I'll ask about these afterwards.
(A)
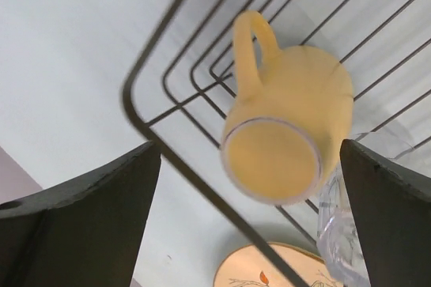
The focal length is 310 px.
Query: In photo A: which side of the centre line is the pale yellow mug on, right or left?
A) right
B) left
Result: A
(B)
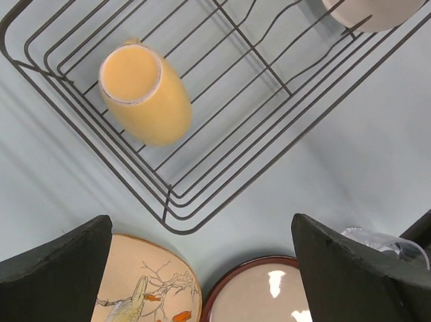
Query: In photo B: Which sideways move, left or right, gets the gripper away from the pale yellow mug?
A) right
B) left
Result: A
